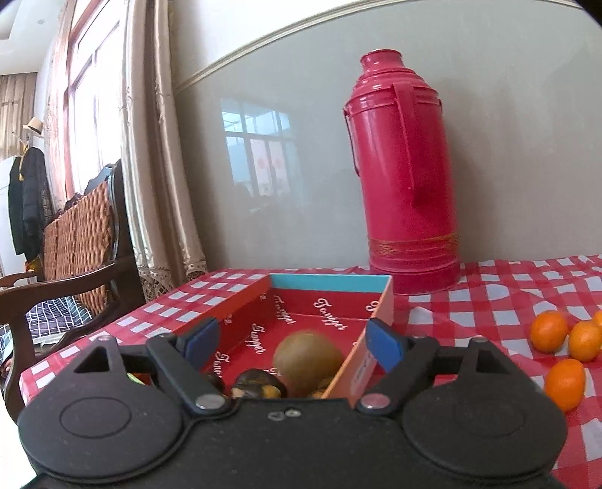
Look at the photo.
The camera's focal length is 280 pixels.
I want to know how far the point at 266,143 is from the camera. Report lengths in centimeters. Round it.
59 cm
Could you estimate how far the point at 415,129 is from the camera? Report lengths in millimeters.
287 mm
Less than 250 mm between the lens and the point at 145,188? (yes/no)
no
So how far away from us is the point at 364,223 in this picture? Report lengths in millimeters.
530 mm
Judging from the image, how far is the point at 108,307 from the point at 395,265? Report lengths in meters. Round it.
0.80 m
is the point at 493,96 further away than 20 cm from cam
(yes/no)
yes
